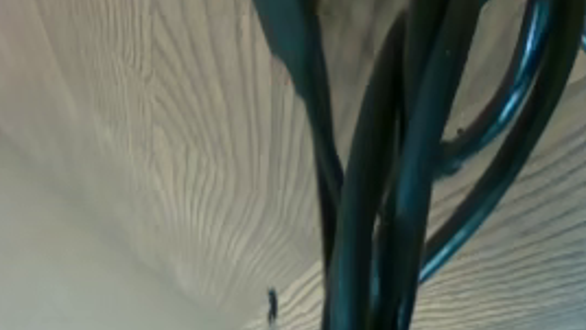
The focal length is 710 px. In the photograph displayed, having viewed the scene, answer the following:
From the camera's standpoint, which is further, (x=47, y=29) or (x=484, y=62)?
(x=47, y=29)

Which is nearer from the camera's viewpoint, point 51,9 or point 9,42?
point 51,9

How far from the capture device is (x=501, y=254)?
0.247m

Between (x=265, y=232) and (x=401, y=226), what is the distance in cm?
34.6

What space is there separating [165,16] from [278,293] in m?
0.278

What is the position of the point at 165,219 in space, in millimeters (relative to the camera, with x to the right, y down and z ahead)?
(-104, 44, 605)

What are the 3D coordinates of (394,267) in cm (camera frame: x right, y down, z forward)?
(1.3, 1.3, 8.7)

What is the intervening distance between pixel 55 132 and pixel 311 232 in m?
0.354

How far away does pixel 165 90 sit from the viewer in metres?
0.362

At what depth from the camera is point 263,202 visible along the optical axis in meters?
0.390

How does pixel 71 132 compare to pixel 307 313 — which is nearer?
pixel 307 313

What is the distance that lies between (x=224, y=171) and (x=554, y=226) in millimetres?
220

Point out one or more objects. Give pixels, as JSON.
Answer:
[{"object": "cables", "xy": [392, 173]}]

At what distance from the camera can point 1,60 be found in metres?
0.581

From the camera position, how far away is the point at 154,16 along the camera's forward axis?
303 millimetres

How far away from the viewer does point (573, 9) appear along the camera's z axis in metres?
0.115

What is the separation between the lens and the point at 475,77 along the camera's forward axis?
183 mm

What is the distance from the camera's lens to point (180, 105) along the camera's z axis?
0.363 metres
